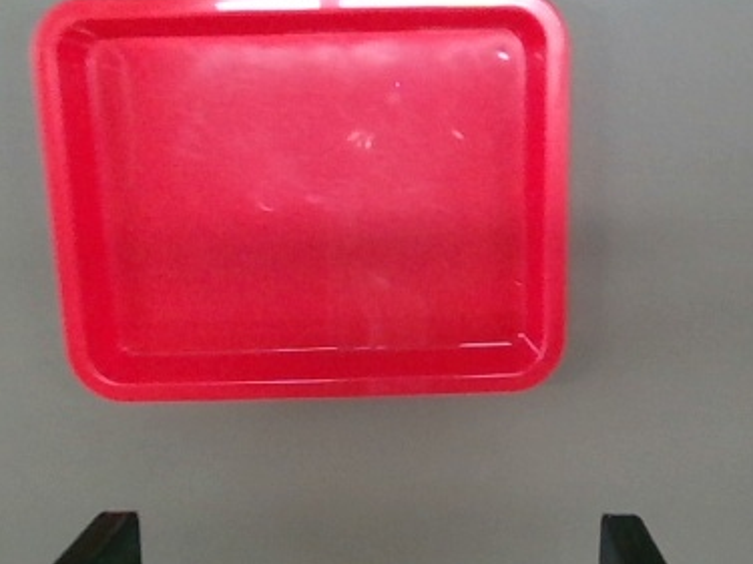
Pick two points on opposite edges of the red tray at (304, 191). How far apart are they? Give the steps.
Physical size: about 33.2 cm
Edge pixels: (48, 201), (566, 188)
Apparent size = sqrt((566 - 48)^2 + (201 - 188)^2) = 518 px
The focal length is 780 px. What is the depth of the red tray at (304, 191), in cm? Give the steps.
Distance = focal length * physical size / apparent size = 780 * 33.2 / 518 = 50.0 cm
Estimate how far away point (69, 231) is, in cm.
49.9
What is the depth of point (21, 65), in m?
0.505
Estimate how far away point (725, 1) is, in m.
0.506
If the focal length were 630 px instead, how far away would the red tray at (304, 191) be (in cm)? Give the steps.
Distance = focal length * physical size / apparent size = 630 * 33.2 / 518 = 40.4 cm
